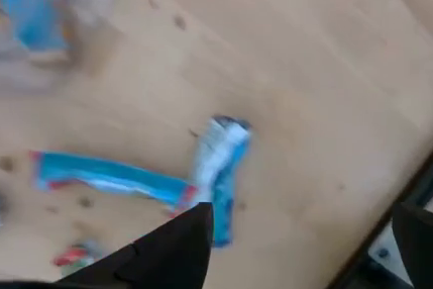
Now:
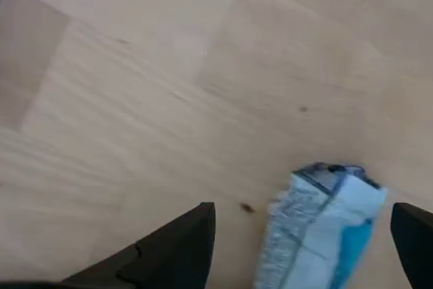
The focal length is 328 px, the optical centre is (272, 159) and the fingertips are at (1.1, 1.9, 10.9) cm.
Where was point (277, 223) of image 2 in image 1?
[203, 140]
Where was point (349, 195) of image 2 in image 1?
[235, 132]
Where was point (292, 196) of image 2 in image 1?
[211, 128]
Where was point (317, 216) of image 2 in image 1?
[222, 140]
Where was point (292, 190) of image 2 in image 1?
[212, 127]
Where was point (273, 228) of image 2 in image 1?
[201, 143]
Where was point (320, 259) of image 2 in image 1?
[220, 158]
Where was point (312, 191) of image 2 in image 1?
[220, 128]
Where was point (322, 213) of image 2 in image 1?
[224, 139]
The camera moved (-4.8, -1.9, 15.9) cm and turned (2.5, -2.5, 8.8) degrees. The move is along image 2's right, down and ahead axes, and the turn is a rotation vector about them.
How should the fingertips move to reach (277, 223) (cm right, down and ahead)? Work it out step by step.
Same point in image 1: (203, 140)
Lens distortion: small
Without the rotation = (203, 140) rotated by (-2.5, 2.5, -8.8) degrees = (217, 164)
Shift in x = 217 - 277 = -60 px
Pixels from centre = 217 - 272 = -55 px
Depth = (focal length * move right - pixels from centre * move ahead) / shift = (328 * (-4.8) - (-55) * 15.9) / (-60) = (-1574.4 - (-874.5)) / (-60) = -699.9 / (-60) = 11.7 cm
Right of the camera = (x - centre x) * depth / focal length = (277 - 272) * 11.7 / 328 = 0.2 cm
Down from the camera = (y - centre y) * depth / focal length = (223 - 159) * 11.7 / 328 = 2.3 cm
Offset = (right, down, depth) - fingertips = (0.2, 2.3, 11.7) - (1.1, 1.9, 10.9) = (-0.9, 0.4, 0.8) cm
Between the fingers? yes
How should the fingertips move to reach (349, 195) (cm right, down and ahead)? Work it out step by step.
Same point in image 1: (235, 132)
Lens distortion: small
Without the rotation = (235, 132) rotated by (-2.5, 2.5, -8.8) degrees = (247, 151)
Shift in x = 247 - 349 = -102 px
Pixels from centre = 247 - 272 = -25 px
Depth = (focal length * move right - pixels from centre * move ahead) / shift = (328 * (-4.8) - (-25) * 15.9) / (-102) = (-1574.4 - (-397.5)) / (-102) = -1176.9 / (-102) = 11.5 cm
Right of the camera = (x - centre x) * depth / focal length = (349 - 272) * 11.5 / 328 = 2.7 cm
Down from the camera = (y - centre y) * depth / focal length = (195 - 159) * 11.5 / 328 = 1.3 cm
Offset = (right, down, depth) - fingertips = (2.7, 1.3, 11.5) - (1.1, 1.9, 10.9) = (1.6, -0.6, 0.6) cm
Between the fingers? maybe
